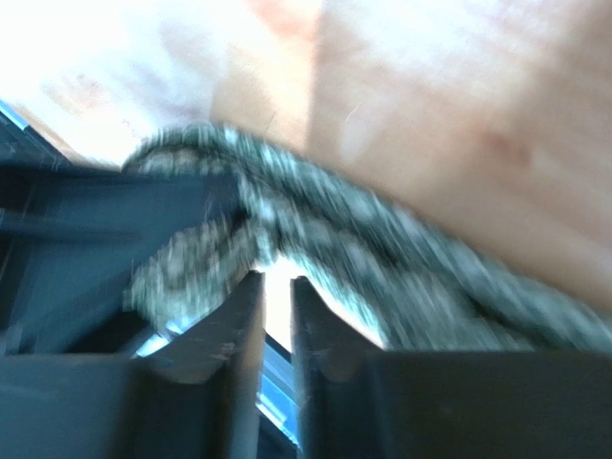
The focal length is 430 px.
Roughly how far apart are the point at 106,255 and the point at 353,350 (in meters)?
0.088

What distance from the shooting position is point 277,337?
0.304 meters

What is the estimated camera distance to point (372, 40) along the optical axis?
0.261 ft

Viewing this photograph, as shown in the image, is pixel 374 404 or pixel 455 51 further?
pixel 455 51

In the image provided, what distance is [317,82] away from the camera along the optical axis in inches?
3.80

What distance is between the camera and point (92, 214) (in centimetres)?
13.8

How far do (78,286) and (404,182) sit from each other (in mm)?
98

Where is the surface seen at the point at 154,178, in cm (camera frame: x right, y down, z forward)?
(-5.1, -1.7, 14.3)

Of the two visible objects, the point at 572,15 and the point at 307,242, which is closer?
the point at 572,15

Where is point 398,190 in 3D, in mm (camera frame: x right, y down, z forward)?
(22, -9, 104)

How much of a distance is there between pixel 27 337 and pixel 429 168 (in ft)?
0.368

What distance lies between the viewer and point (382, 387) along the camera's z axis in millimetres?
40

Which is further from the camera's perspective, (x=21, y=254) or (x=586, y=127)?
(x=21, y=254)

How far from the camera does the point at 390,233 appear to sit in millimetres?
113

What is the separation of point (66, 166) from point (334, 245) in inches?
3.68

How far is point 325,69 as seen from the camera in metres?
0.092

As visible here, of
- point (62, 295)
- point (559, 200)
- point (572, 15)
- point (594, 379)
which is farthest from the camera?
point (62, 295)

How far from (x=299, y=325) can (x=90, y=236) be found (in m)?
0.074

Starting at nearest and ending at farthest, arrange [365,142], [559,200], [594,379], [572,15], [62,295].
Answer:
1. [594,379]
2. [572,15]
3. [559,200]
4. [365,142]
5. [62,295]

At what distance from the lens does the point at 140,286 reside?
0.126 metres

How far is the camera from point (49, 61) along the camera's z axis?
0.716ft

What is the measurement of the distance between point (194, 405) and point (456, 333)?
71 mm

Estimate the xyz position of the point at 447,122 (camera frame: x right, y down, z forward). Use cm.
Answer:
(2.6, -2.0, 8.1)
